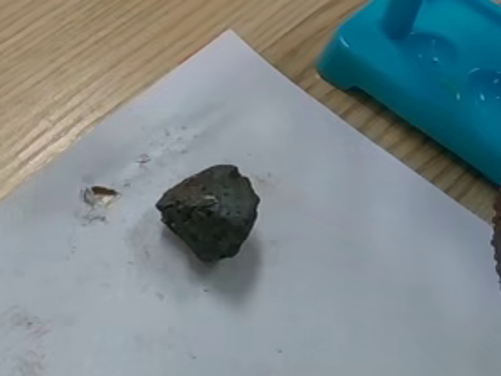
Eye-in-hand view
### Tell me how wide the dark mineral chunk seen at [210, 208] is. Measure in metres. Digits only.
0.023

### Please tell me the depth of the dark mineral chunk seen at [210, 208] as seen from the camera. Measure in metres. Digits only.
0.177

